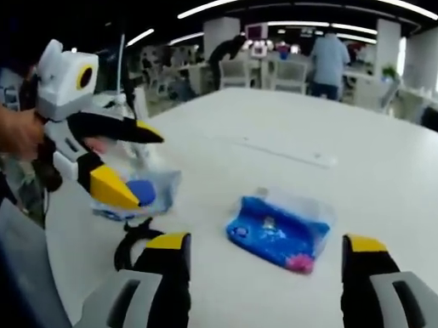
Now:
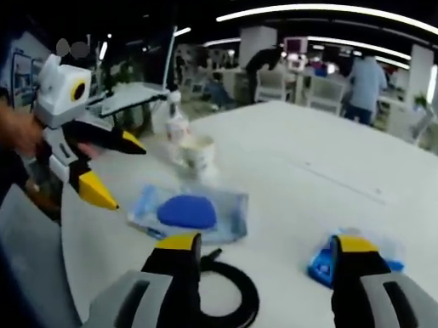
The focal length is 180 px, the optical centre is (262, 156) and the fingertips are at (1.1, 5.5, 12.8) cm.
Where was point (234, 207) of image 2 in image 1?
[168, 184]
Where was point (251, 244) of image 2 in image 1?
[180, 213]
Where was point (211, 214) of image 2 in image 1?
[151, 193]
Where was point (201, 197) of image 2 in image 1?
[144, 180]
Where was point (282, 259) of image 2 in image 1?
[205, 224]
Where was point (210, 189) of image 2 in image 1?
[154, 173]
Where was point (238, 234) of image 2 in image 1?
[168, 205]
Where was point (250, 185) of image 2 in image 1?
[187, 165]
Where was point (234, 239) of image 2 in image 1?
[166, 209]
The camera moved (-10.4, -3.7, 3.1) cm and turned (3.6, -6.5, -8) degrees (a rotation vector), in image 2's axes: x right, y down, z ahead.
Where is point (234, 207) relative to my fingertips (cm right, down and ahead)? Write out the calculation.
Match in image 1: (168, 184)
Lens distortion: too large to triangulate
Estimated depth ~ 29.2 cm
Right of the camera ~ -4.7 cm
Down from the camera ~ 8.6 cm
Offset = (right, down, depth) - fingertips = (-4.7, 8.6, 29.2) - (1.1, 5.5, 12.8) = (-5.8, 3.1, 16.4) cm
Is that point where the fingertips would close? no
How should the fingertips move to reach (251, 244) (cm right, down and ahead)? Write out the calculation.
Match in image 1: (180, 213)
Lens distortion: too large to triangulate
Estimated depth ~ 25.0 cm
Right of the camera ~ -1.7 cm
Down from the camera ~ 13.3 cm
Offset = (right, down, depth) - fingertips = (-1.7, 13.3, 25.0) - (1.1, 5.5, 12.8) = (-2.8, 7.8, 12.2) cm
Is that point where the fingertips would close? no
